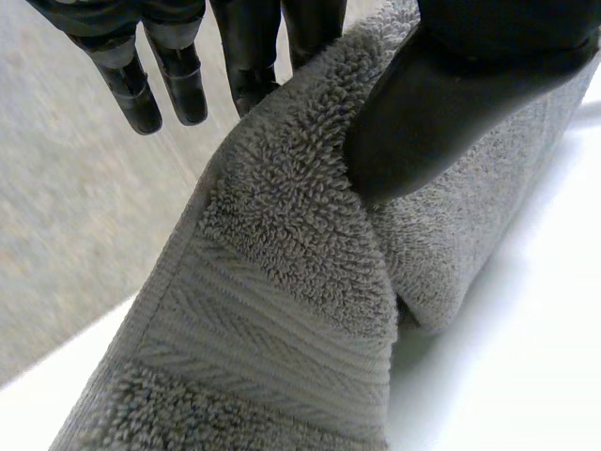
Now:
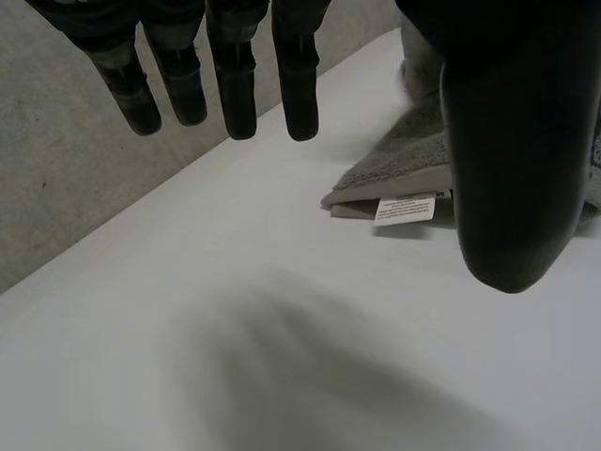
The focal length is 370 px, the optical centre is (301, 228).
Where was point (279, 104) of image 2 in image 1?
hidden
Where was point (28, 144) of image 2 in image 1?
[86, 216]
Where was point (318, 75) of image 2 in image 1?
hidden
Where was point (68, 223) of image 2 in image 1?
[113, 287]
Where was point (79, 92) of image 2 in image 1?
[132, 170]
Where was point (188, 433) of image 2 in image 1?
out of view
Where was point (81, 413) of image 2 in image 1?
out of view
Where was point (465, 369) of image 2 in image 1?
out of view
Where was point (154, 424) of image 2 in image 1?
out of view
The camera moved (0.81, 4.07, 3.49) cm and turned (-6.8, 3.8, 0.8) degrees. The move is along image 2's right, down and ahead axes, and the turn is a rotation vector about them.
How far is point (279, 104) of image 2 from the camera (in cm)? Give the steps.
In image 1: hidden, so can't triangulate
Depth ≈ 79.0 cm
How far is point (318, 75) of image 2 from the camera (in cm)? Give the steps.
In image 1: hidden, so can't triangulate
Depth ≈ 85.6 cm
